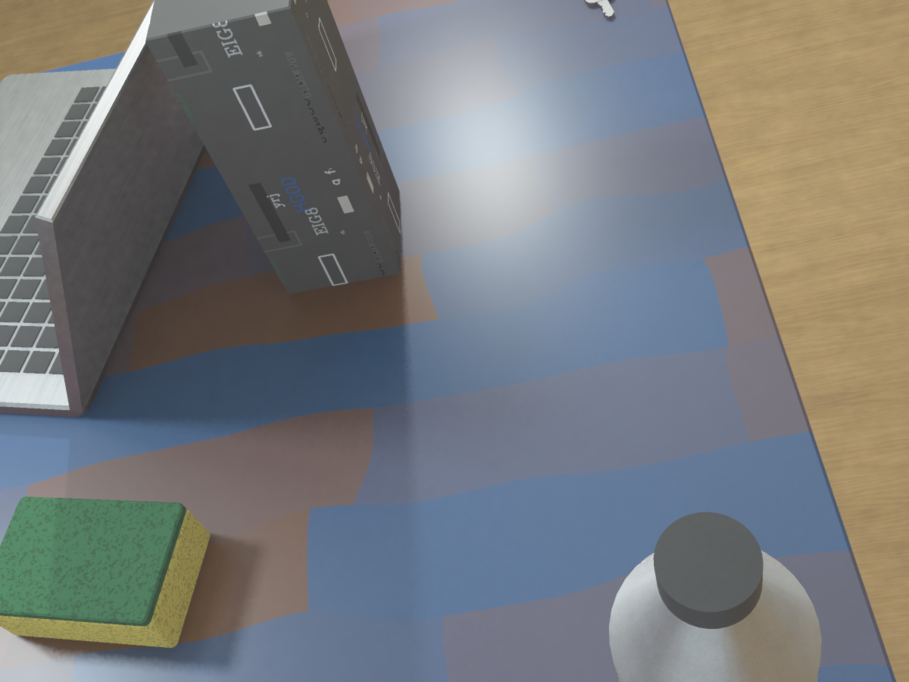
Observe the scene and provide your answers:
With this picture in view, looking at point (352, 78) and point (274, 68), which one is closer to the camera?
point (274, 68)

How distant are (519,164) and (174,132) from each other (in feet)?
0.71

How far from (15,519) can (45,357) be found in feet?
0.43

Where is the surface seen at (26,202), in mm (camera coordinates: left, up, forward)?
(305, 99, 736)

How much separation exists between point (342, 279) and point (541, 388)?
0.15 meters

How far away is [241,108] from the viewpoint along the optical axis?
20.67 inches

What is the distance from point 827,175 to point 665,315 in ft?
4.16

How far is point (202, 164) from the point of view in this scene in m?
0.74

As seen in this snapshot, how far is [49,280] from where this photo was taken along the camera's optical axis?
0.50 metres

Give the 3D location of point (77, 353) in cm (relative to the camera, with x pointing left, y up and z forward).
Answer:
(20.6, -0.7, 56.5)

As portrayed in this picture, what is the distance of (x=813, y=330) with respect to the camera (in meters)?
1.54

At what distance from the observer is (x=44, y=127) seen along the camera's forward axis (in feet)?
2.58

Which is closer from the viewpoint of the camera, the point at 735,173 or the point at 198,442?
the point at 198,442

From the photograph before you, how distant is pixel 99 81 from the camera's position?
0.81 metres

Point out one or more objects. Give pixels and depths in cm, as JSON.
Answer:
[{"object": "sponge", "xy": [100, 570], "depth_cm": 51.4}, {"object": "laptop", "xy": [82, 219], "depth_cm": 50.2}]

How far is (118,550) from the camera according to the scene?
1.700 ft

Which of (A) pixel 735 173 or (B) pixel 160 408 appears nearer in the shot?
(B) pixel 160 408

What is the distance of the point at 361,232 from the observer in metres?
0.60
